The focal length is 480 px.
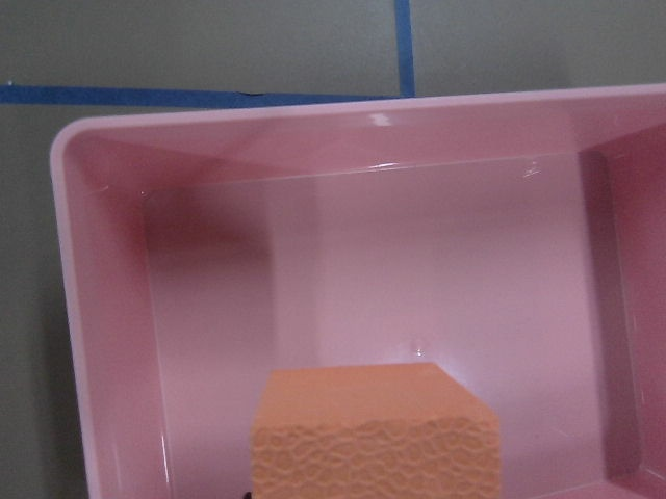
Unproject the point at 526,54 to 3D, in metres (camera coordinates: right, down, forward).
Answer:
(0.128, -0.131, 0.321)

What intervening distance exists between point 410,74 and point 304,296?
15.5 centimetres

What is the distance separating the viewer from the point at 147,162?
227 millimetres

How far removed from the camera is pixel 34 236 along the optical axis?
26.5cm

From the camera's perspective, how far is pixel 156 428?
255mm

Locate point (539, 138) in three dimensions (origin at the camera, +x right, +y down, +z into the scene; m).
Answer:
(0.117, -0.064, 0.274)

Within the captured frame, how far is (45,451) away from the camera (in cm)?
26.4

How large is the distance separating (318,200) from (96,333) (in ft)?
0.481

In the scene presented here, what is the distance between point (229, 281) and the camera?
0.279 meters

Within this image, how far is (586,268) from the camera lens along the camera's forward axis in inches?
12.74

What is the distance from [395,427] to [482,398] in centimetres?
19.2

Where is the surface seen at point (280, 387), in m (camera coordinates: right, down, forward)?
(-0.018, 0.046, 0.163)

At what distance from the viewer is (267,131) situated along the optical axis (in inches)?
8.07

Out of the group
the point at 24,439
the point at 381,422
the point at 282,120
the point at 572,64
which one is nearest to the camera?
the point at 381,422

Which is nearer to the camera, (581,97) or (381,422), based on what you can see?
(381,422)

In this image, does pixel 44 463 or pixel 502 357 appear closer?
pixel 44 463

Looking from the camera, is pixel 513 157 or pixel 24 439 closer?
pixel 24 439

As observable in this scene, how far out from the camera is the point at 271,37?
29.0cm

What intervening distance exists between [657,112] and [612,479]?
24.0cm

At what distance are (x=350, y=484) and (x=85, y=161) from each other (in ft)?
0.509

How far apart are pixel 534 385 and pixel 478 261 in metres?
0.090

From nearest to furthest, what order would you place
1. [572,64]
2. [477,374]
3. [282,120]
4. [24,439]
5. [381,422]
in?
[381,422] < [282,120] < [24,439] < [477,374] < [572,64]

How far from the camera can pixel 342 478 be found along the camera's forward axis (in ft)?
0.439
